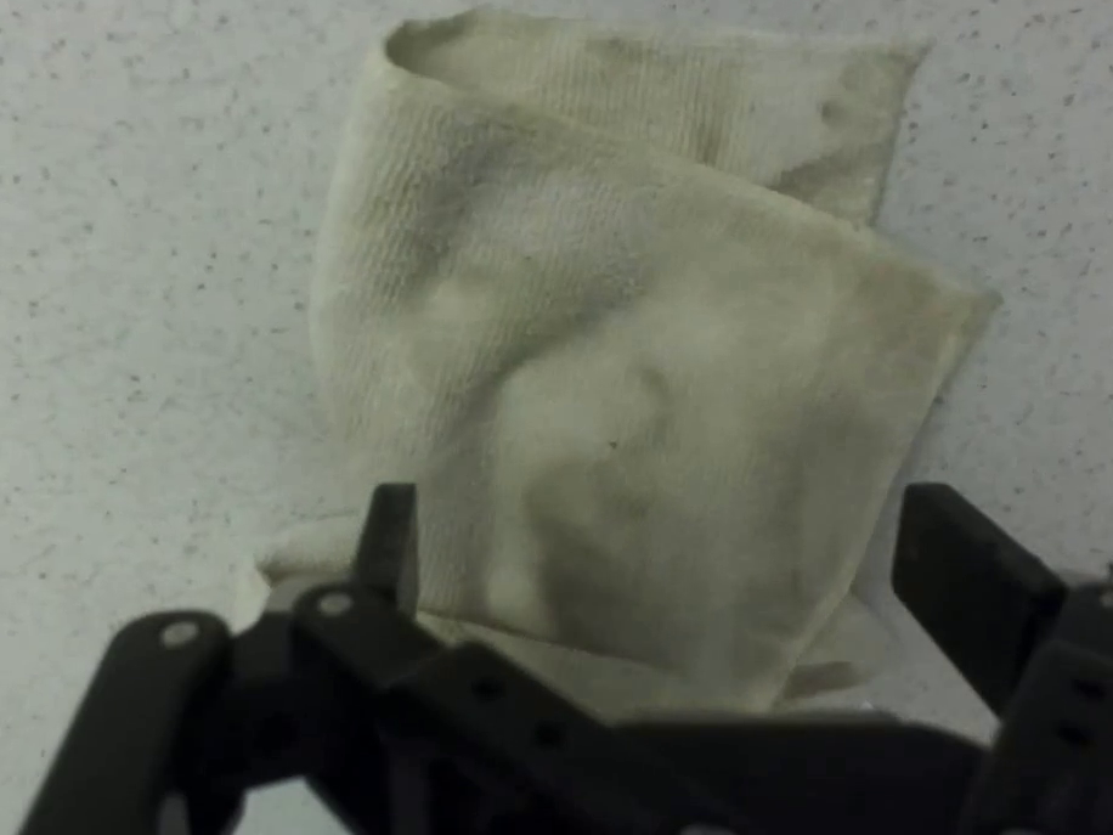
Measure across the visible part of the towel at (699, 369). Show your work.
Actual span ≈ 15.0 cm
Edges: (312, 298), (926, 411)
Apparent span = √((926 − 312)² + (411 − 298)²) = 624 px
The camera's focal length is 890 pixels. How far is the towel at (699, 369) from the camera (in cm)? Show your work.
Distance = focal length × actual span ÷ apparent span = 890 × 15.0 ÷ 624 = 21.4 cm
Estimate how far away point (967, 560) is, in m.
0.136
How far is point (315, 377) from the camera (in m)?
0.219
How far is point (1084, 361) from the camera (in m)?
0.216
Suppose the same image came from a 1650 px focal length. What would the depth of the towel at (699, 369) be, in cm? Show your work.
Distance = focal length × actual span ÷ apparent span = 1650 × 15.0 ÷ 624 = 39.7 cm
